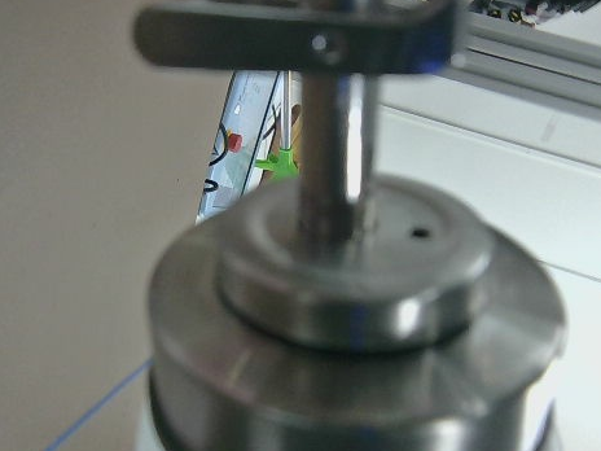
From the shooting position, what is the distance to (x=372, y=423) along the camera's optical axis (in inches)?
3.88

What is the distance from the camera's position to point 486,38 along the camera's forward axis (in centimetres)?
53.5

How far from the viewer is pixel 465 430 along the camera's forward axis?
10.2 centimetres

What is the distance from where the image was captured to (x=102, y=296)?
48.6 centimetres

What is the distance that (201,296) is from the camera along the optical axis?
0.405 ft

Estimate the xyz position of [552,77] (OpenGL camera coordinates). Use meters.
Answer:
(0.219, 0.129, -0.532)

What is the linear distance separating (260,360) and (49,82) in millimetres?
277

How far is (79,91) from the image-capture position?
35.8cm

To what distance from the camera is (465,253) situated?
0.120 meters

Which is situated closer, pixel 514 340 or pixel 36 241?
pixel 514 340

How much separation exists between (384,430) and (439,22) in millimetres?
69

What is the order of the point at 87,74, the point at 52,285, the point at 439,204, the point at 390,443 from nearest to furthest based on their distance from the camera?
1. the point at 390,443
2. the point at 439,204
3. the point at 87,74
4. the point at 52,285

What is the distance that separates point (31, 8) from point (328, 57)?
9.79 inches

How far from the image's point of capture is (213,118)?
0.602 metres

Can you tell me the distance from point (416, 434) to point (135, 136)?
15.46 inches

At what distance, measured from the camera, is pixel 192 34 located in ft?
0.335

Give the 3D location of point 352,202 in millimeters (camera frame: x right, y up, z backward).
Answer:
(10, 5, -119)

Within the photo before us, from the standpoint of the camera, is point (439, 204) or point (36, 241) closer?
point (439, 204)

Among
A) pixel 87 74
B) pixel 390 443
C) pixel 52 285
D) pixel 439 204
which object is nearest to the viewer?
pixel 390 443

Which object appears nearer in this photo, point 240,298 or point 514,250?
point 240,298

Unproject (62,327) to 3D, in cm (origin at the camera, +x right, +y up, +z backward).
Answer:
(-17.6, -7.5, -43.5)

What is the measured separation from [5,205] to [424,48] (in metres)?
0.288

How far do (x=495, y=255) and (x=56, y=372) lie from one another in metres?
0.401
